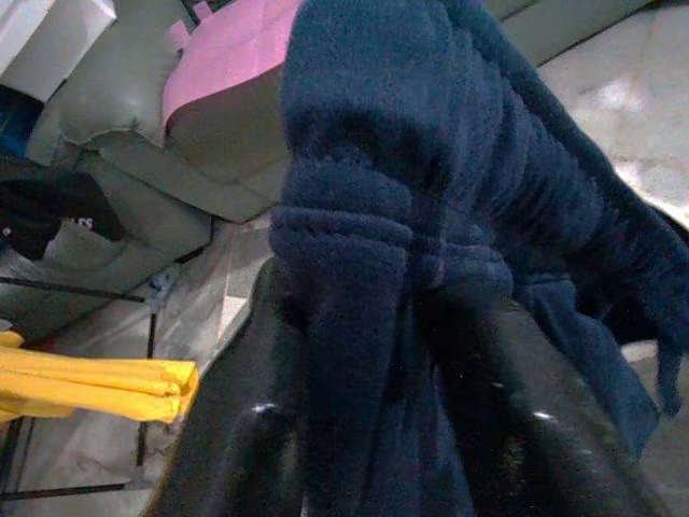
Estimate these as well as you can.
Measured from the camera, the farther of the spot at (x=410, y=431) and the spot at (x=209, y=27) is the spot at (x=209, y=27).
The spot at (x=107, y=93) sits 0.88 m from the camera.
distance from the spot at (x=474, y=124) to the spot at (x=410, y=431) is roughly 0.06 m
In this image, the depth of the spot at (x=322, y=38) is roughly 0.07 m.
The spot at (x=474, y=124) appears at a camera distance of 0.09 m.
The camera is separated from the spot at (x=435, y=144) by 0.08 m.
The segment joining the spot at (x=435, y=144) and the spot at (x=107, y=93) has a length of 1.00 m.
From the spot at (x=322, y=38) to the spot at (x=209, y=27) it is 1.11 m.
